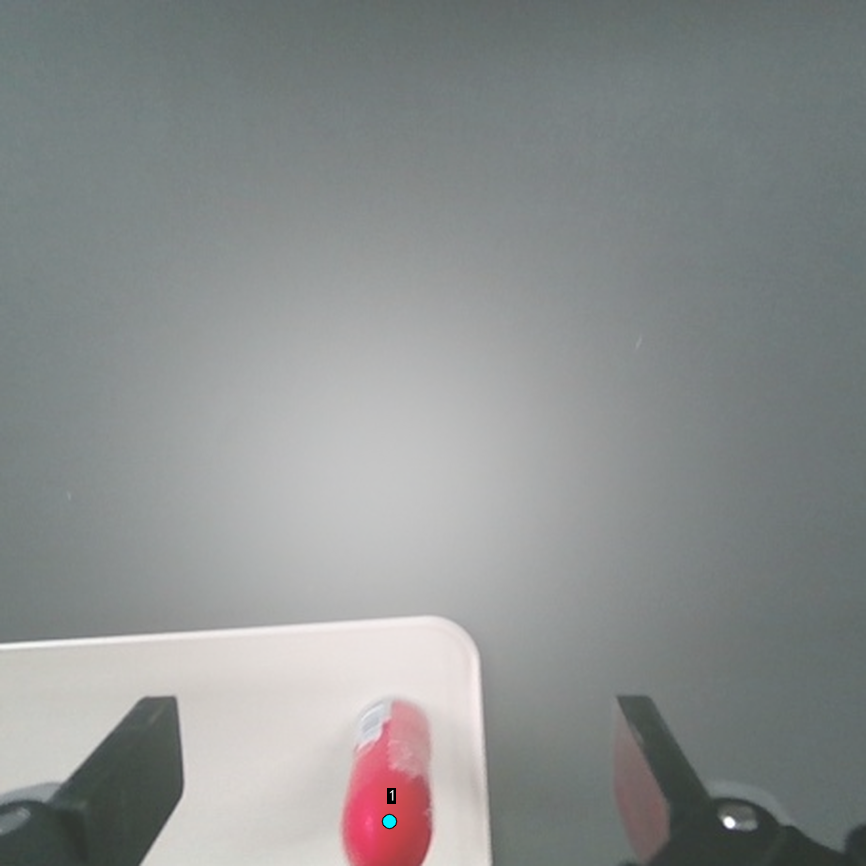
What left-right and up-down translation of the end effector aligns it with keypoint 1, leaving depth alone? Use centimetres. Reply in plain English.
For a straight-on approach to keypoint 1, shift the end effector 1.5 cm to the left and 15.7 cm down.
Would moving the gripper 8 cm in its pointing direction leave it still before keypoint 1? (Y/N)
Y
